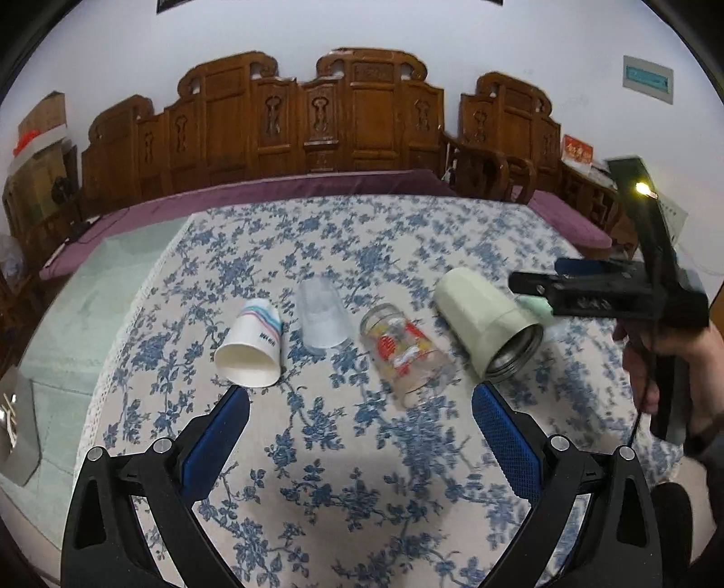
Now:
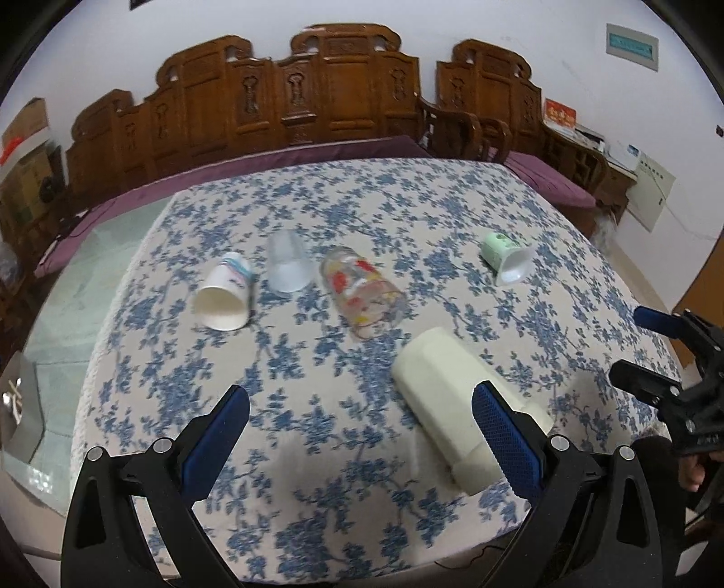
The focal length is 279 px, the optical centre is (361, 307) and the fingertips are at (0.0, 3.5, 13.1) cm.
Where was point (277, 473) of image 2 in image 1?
[315, 548]
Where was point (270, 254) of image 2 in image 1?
[301, 303]
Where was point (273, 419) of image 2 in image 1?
[310, 493]
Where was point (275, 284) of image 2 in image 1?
[308, 339]
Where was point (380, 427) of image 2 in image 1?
[424, 501]
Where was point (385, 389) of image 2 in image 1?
[430, 461]
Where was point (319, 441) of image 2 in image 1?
[361, 517]
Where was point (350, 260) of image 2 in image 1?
[397, 323]
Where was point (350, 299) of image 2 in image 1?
[399, 368]
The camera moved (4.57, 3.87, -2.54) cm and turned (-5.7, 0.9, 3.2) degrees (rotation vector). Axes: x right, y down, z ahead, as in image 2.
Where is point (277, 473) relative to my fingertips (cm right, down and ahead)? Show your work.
Same point in image 1: (315, 548)
Lens distortion: too large to triangulate
Depth: about 21.2 cm
Right of the camera: about -7.6 cm
Down from the camera: about 15.1 cm
From the fingertips = (right, down, depth) - fingertips = (-7.6, 15.1, 21.2) - (0.0, 3.5, 13.1) = (-7.6, 11.6, 8.1) cm
Is that point where the fingertips would close? no
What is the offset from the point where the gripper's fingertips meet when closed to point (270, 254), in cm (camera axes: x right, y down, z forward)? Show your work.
Same point in image 1: (301, 303)
Lens distortion: too large to triangulate
Depth: about 33.8 cm
Right of the camera: about -11.6 cm
Down from the camera: about -6.7 cm
From the fingertips = (right, down, depth) - fingertips = (-11.6, -6.7, 33.8) - (0.0, 3.5, 13.1) = (-11.6, -10.2, 20.7) cm
Is that point where the fingertips would close? no
